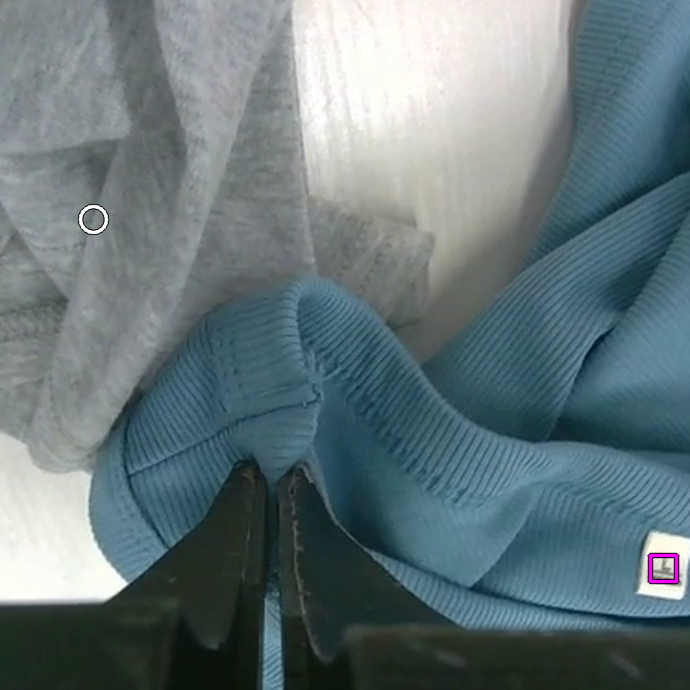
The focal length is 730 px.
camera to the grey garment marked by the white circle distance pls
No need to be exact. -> The distance between the lens and the grey garment marked by the white circle is 14cm.
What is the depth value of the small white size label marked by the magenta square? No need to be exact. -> In this image, the depth of the small white size label marked by the magenta square is roughly 17cm.
